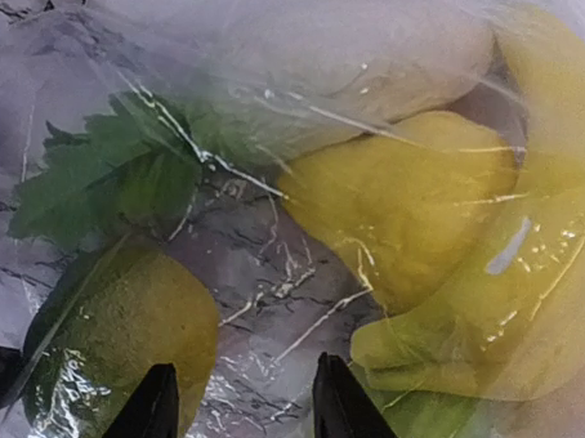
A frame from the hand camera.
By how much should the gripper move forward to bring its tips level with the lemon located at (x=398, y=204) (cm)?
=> 4.3 cm
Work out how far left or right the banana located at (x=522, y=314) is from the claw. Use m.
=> Right 0.066 m
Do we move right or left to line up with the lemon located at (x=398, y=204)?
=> Right
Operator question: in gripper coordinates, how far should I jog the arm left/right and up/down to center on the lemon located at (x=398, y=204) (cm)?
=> Right 4.5 cm; up 2.0 cm
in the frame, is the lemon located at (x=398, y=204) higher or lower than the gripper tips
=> Higher
